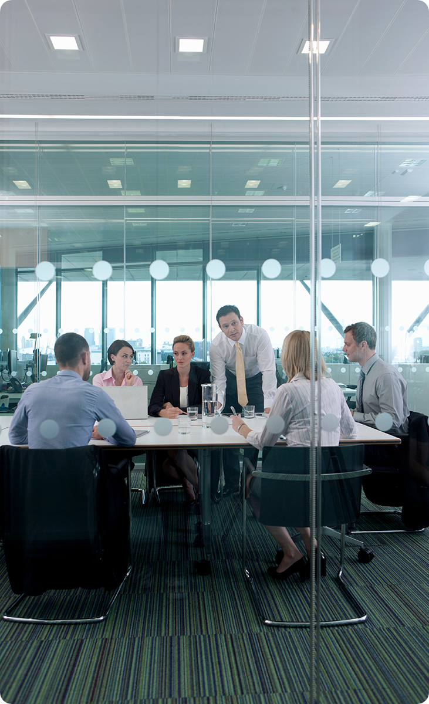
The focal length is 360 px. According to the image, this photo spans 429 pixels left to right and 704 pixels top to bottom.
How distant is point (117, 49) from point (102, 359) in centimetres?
184

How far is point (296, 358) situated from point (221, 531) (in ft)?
4.86

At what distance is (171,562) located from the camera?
2.30 m

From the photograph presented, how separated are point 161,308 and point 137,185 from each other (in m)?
0.72

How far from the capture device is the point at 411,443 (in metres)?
2.43

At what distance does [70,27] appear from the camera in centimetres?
212

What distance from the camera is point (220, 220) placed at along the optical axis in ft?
7.14

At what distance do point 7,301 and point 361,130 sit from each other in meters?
2.27

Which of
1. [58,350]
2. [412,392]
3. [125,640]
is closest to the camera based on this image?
[125,640]

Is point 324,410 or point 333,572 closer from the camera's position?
point 324,410

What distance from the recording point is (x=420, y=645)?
165 cm

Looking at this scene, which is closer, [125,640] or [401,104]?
[125,640]

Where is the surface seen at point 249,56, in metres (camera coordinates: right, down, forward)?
(0.21, -1.78, 2.19)

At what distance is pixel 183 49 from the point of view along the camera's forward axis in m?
2.13

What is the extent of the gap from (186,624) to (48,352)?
1616 mm

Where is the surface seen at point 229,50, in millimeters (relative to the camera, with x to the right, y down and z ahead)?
(87, -1789, 2158)

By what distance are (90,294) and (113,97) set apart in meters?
1.16

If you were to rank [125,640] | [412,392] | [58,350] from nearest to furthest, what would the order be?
[125,640], [58,350], [412,392]

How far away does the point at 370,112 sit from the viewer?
6.75 ft

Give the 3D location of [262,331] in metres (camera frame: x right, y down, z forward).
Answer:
(0.28, -0.12, 2.14)

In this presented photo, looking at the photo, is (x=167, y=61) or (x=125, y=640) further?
(x=167, y=61)

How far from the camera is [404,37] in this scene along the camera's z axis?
2.13 meters

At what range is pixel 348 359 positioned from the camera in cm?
209
